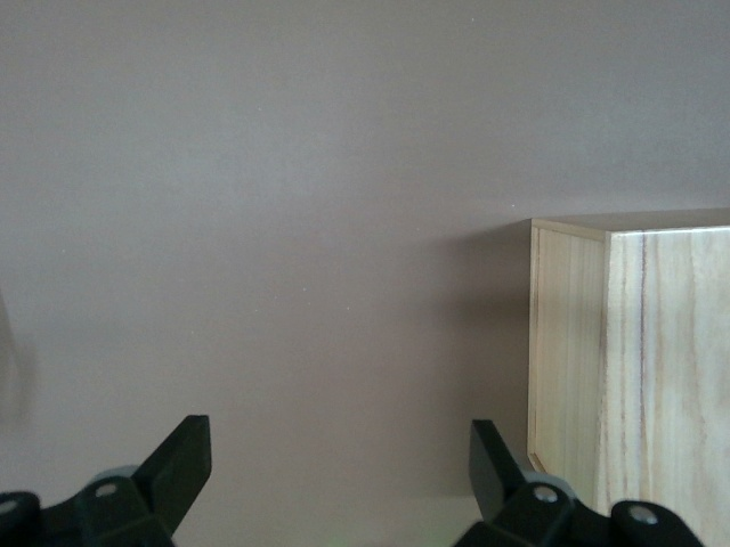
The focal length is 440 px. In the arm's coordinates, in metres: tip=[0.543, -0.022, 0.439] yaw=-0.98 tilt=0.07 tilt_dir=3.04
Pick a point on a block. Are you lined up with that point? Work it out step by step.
Block: at (630, 291)
Where the gripper would land: (376, 276)
Offset right in the picture: about 0.228 m
Offset up in the picture: about 0.013 m (as if seen from straight overhead; perspective puts the point's pixel below the landing spot)
Picture right, in the arm's axes = (cos(yaw), sin(yaw)) = (cos(-0.98), sin(-0.98)) = (0.557, -0.830)
Picture up, in the arm's axes = (-sin(yaw), cos(yaw)) = (0.830, 0.557)
Move = offset right * picture right + offset up * picture up = 0.228 * (0.557, -0.830) + 0.013 * (0.830, 0.557) = (0.138, -0.182) m
Goal = tip + move = (0.543, -0.022) + (0.138, -0.182) = (0.681, -0.204) m
Distance to move = sqrt(0.138^2 + (-0.182)^2) = 0.228 m
Lined up (within 0.02 m)? 0.228 >= 0.02, so no
